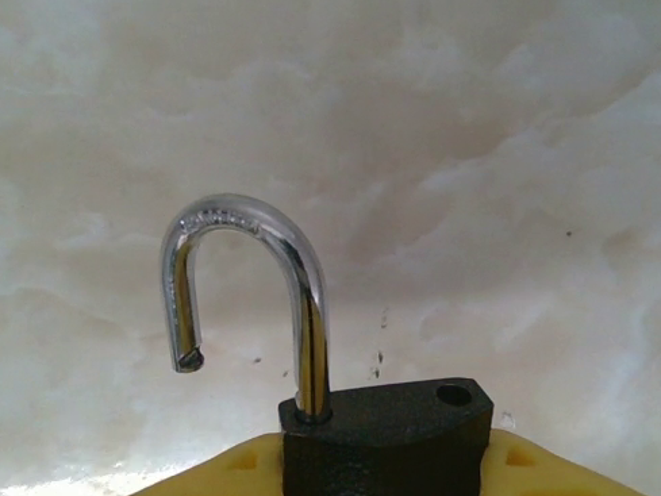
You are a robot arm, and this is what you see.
Query: How far off is the small padlock seen at <384, 456> from whoever took this picture?
Result: roughly 7.3 cm
Query: Camera distance of point <442, 116>?
Result: roughly 13.5 cm
Query: Depth-wise, which is further back, point <314, 338> or point <154, 314>?
Result: point <154, 314>
Query: How far is point <622, 295> from me, looking through this camera?
Result: roughly 14.4 cm
Query: Give an estimate of the distance between point <406, 311> and point <357, 122>.
Result: roughly 5.0 cm
